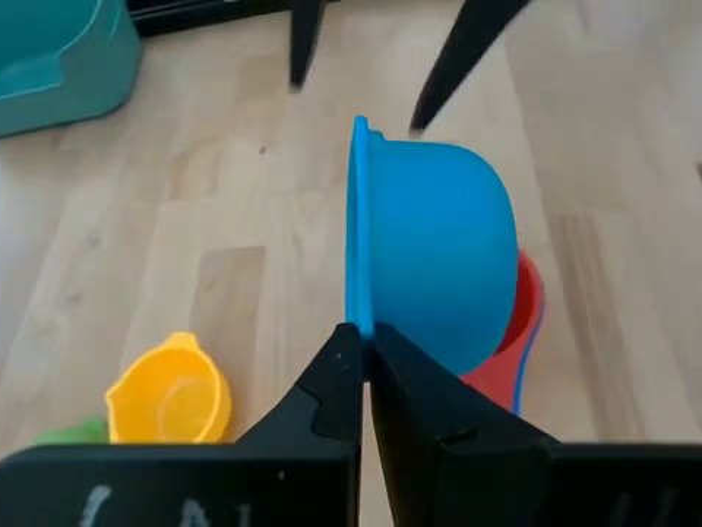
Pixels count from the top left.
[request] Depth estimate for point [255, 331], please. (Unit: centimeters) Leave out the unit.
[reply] 30.2
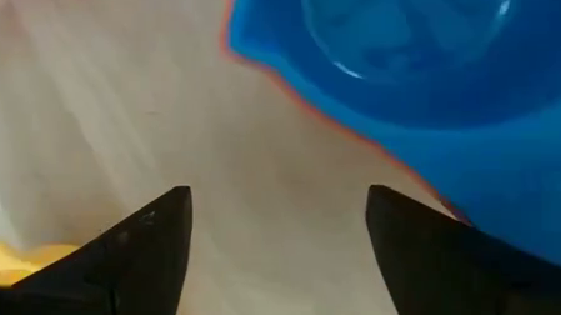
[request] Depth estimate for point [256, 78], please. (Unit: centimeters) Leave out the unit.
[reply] 13.1
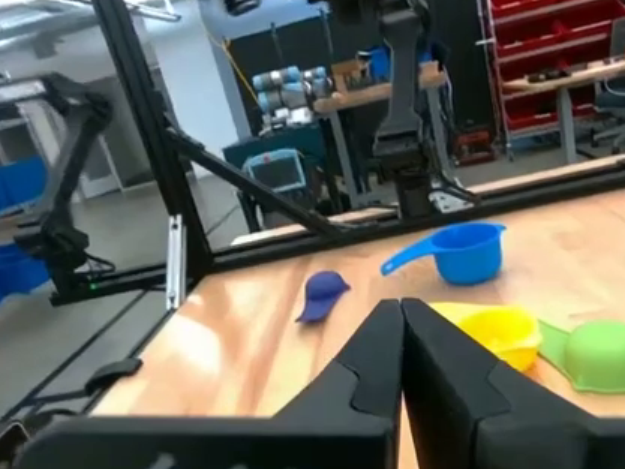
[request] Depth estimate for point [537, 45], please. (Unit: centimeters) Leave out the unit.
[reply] 368.8
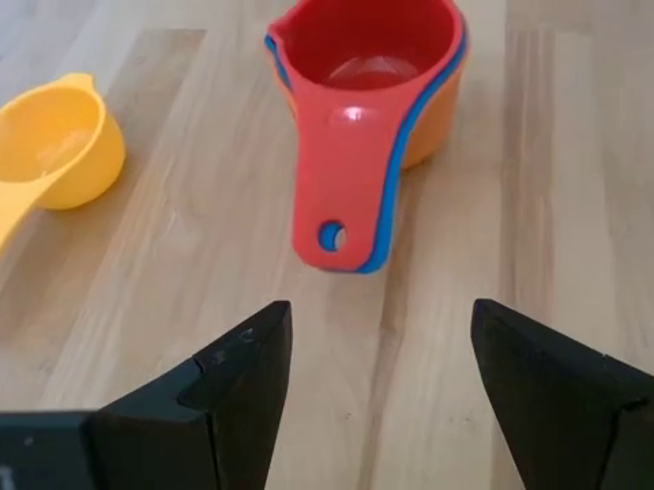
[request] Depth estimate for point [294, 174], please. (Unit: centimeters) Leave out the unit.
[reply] 22.7
